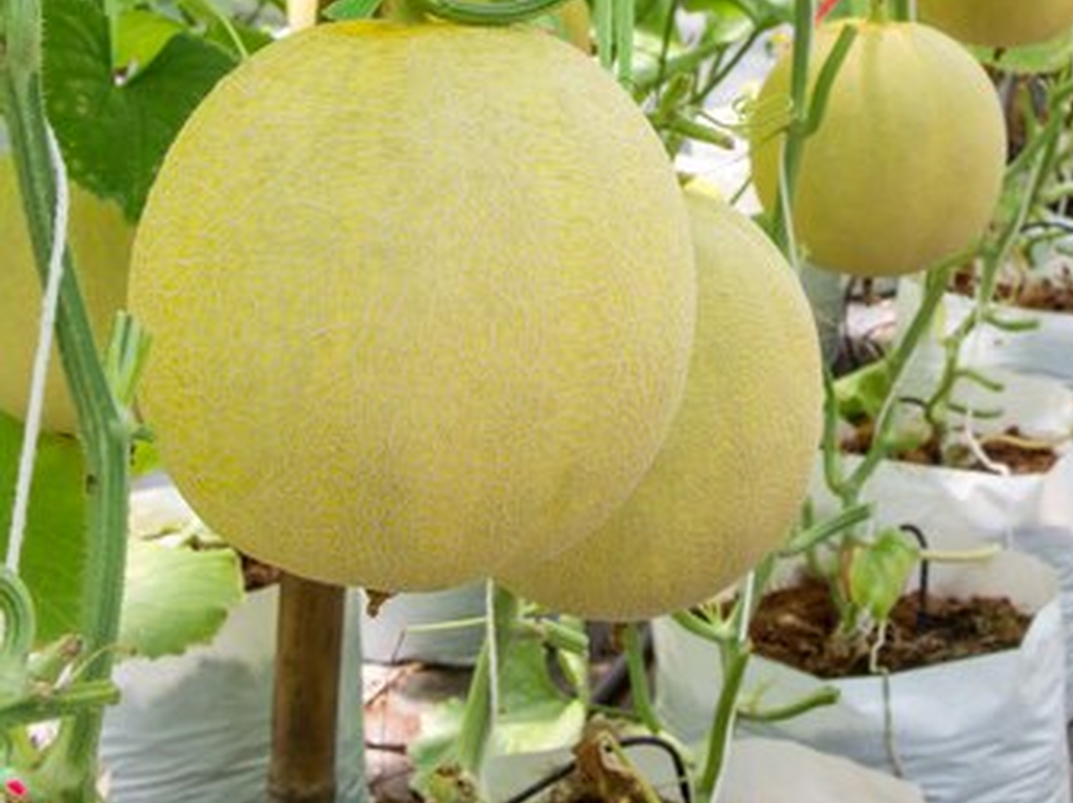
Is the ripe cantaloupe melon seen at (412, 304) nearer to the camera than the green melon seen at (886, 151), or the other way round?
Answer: Looking at the green melon seen at (886, 151) and the ripe cantaloupe melon seen at (412, 304), what sits nearer the lens is the ripe cantaloupe melon.
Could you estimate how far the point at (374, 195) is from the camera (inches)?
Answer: From the viewpoint of this photo, the point at (374, 195) is 42.9 inches away.
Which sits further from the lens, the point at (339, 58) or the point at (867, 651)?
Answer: Of the point at (867, 651) and the point at (339, 58), the one sitting further away is the point at (867, 651).
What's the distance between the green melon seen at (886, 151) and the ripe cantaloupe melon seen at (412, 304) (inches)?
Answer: The distance of the green melon seen at (886, 151) from the ripe cantaloupe melon seen at (412, 304) is about 27.0 inches.
